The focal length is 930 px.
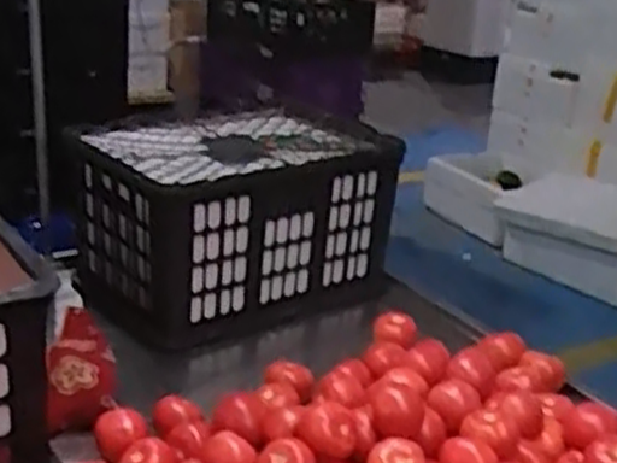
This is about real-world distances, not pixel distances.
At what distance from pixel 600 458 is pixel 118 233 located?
0.74 meters

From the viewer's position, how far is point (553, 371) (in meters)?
1.29

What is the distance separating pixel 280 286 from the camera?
4.800ft

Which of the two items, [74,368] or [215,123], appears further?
[215,123]

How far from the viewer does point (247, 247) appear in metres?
1.39

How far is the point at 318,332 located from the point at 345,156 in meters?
0.31

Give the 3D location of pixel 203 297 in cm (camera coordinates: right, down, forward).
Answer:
(-15.8, 9.9, 138.7)

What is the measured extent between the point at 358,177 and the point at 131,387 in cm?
48.1

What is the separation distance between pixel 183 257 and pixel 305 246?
0.711ft

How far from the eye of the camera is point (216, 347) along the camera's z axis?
144.6 cm

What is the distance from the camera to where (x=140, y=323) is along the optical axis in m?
1.37

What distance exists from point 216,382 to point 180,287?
0.20 metres

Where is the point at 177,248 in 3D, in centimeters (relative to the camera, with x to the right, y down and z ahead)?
(-18.7, 2.5, 132.2)

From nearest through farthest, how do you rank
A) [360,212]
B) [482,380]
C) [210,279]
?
[482,380], [210,279], [360,212]

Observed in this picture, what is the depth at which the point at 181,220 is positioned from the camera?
130.2 cm

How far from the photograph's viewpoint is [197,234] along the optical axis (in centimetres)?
131.7

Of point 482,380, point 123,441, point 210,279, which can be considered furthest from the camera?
point 210,279

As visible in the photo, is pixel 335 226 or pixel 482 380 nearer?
pixel 482 380

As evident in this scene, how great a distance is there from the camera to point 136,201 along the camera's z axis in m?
1.31

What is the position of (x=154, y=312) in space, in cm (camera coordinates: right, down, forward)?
(-22.8, 12.1, 136.5)

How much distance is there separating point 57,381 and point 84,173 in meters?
0.41

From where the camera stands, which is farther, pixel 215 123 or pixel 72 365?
pixel 215 123

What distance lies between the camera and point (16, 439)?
3.295 ft
